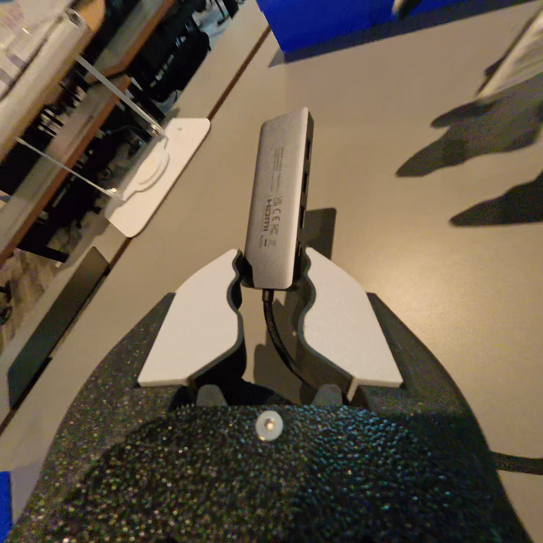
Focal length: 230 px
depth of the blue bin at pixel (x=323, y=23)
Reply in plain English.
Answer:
The blue bin at pixel (x=323, y=23) has a depth from the camera of 27.6 centimetres.
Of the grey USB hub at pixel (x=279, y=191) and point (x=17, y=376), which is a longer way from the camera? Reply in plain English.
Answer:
Comparing point (x=17, y=376) and the grey USB hub at pixel (x=279, y=191), the more distant object is point (x=17, y=376).
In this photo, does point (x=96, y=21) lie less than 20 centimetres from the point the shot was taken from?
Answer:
no
